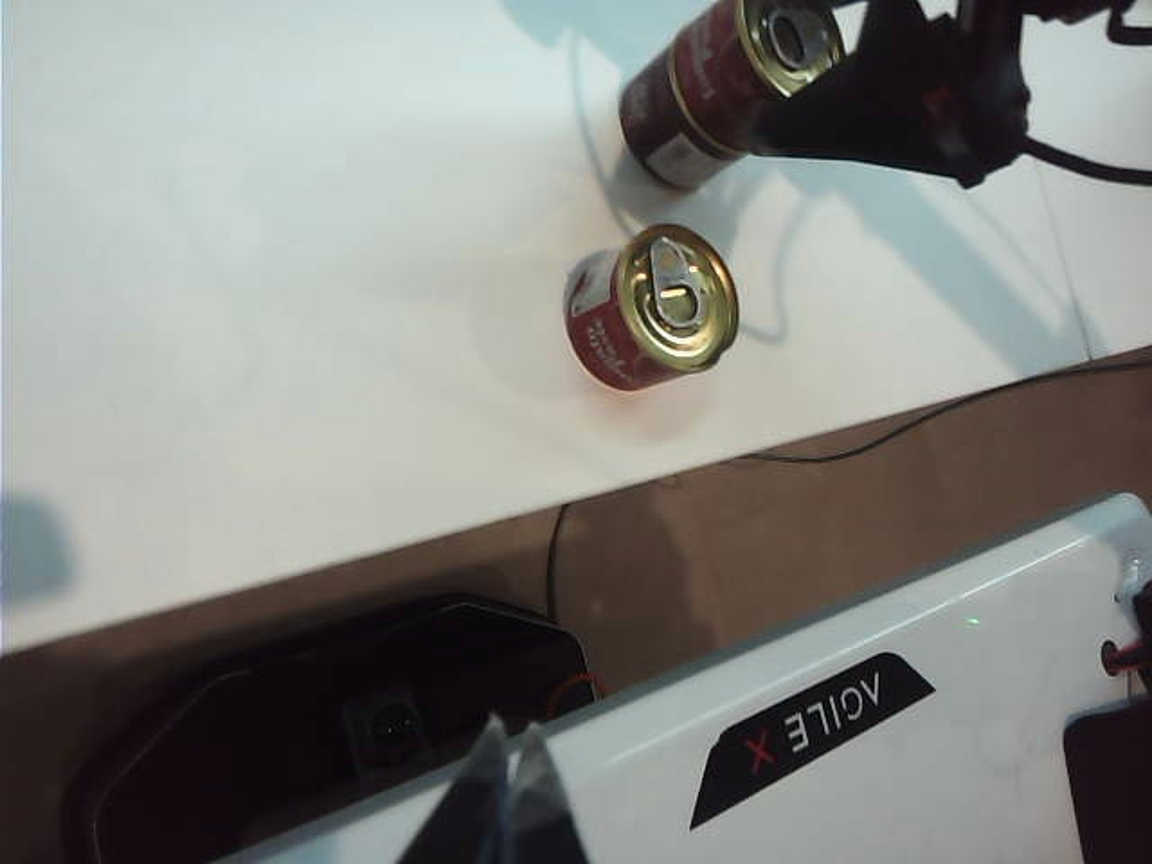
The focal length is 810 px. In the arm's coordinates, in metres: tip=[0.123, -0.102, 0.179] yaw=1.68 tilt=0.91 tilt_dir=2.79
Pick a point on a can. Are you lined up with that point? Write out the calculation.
Can: at (650, 306)
Where the gripper would land, going straight down: (144, 671)
Offset right in the image ≈ 0.103 m
Offset up in the image ≈ 0.132 m
Image right, in the arm's axes = (cos(yaw), sin(yaw)) = (cos(1.68), sin(1.68)) = (-0.109, 0.994)
Image up, in the arm's axes = (-sin(yaw), cos(yaw)) = (-0.994, -0.109)
Move = offset right · image right + offset up · image up = 0.103 · (-0.109, 0.994) + 0.132 · (-0.994, -0.109) = (-0.142, 0.088) m
Target = tip + move = (0.123, -0.102) + (-0.142, 0.088) = (-0.019, -0.014) m
Length of the move = √((-0.142)² + 0.088²) = 0.167 m
Lined up (within 0.02 m)? 0.167 ≥ 0.02, so no
